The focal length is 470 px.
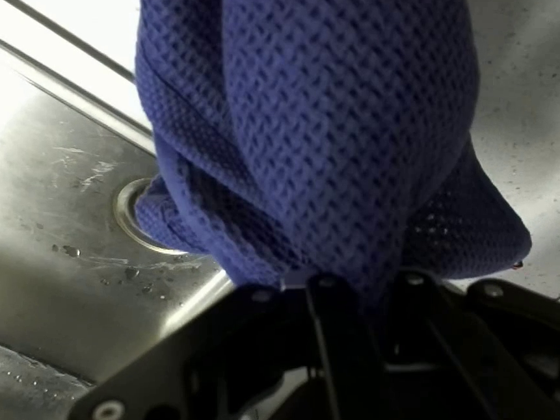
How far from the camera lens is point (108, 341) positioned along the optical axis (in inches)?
23.98

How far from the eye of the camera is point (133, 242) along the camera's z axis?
0.578 m

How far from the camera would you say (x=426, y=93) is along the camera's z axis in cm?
13.0

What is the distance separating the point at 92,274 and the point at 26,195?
0.441 ft

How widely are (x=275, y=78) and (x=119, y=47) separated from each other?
191mm

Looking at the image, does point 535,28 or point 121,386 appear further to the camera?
point 535,28

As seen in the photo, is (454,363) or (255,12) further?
(255,12)

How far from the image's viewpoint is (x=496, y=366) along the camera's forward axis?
0.087m

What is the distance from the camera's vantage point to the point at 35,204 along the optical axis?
1.791 ft

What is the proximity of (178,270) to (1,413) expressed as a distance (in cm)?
50.7

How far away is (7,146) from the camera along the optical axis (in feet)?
1.612

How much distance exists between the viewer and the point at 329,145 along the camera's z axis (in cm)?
12.5

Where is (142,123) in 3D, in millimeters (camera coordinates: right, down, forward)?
(-93, -58, 315)

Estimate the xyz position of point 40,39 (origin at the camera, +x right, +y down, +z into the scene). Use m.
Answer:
(-0.146, -0.104, 0.283)

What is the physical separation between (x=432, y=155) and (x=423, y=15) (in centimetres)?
3.8

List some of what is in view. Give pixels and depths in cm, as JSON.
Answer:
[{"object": "cloth", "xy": [344, 110], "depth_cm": 12.5}]

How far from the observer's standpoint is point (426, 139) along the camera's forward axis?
0.133m

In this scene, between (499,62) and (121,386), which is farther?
(499,62)
